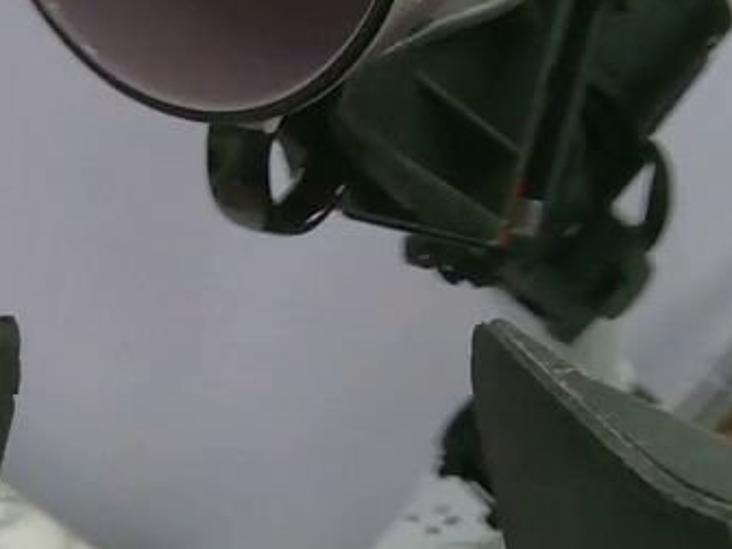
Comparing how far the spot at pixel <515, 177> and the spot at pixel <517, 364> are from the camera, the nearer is the spot at pixel <517, 364>.
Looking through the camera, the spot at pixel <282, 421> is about 35.0 inches away.
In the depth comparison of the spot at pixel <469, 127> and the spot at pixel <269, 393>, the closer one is the spot at pixel <469, 127>.
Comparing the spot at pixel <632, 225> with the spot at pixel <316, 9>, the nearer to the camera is the spot at pixel <316, 9>.
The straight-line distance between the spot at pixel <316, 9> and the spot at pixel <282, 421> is 28.8 inches.
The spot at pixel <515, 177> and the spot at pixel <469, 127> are 0.8 inches apart.
